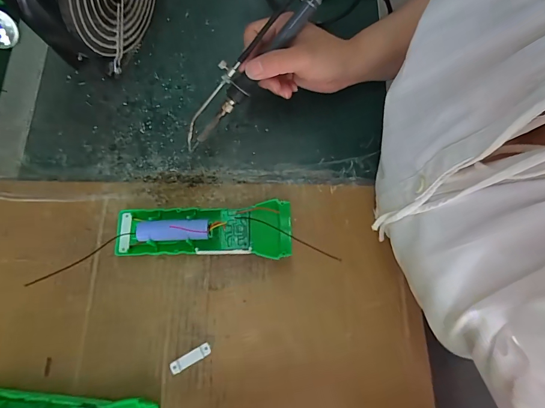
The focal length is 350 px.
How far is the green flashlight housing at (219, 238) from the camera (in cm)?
32.1
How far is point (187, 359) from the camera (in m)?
0.297
